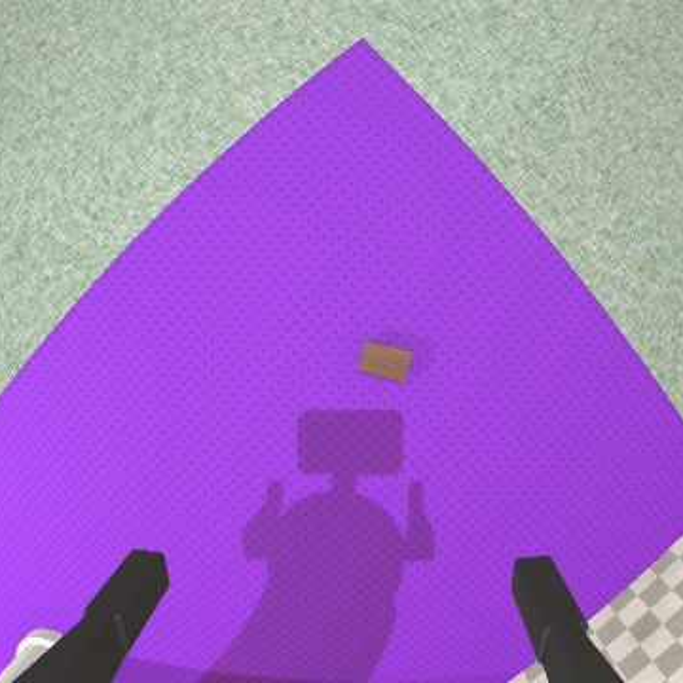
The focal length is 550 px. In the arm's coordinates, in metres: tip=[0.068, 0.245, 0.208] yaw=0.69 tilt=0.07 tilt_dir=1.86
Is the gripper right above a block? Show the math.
Block: pixel (384, 361)
Going straight down, the gripper lands at: (355, 379)
Gap right in the image ≈ 0.021 m
Gap up in the image ≈ 0.016 m
Image right, in the arm's axes = (cos(yaw), sin(yaw)) = (cos(0.69), sin(0.69)) = (0.771, 0.637)
Image up, in the arm's axes = (-sin(yaw), cos(yaw)) = (-0.637, 0.771)
Move = gap right × image right + gap up × image up = 0.021 × (0.771, 0.637) + 0.016 × (-0.637, 0.771) = (0.006, 0.026) m
Target = tip + move = (0.068, 0.245) + (0.006, 0.026) = (0.074, 0.271) m
Distance to move = √(0.006² + 0.026²) = 0.027 m
Lined up (within 0.02 m)? 0.027 ≥ 0.02, so no
